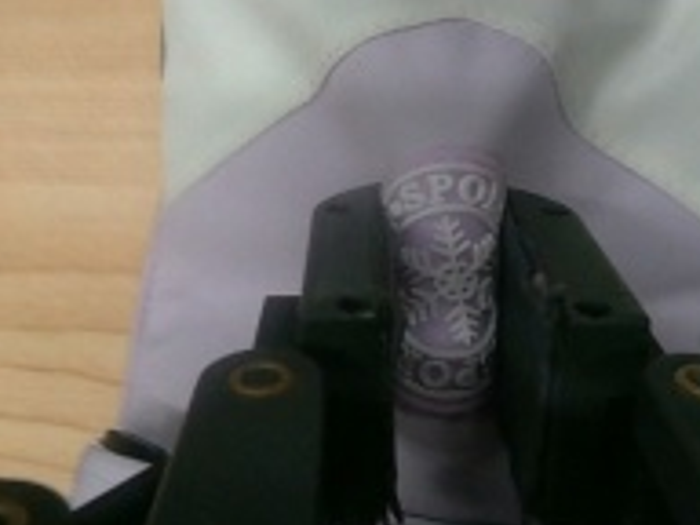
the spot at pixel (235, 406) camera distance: 6.6 cm
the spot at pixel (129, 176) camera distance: 16.5 cm
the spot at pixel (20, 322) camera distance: 16.1 cm
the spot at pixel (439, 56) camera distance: 9.6 cm
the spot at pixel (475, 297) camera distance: 9.5 cm
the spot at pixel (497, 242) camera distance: 9.7 cm
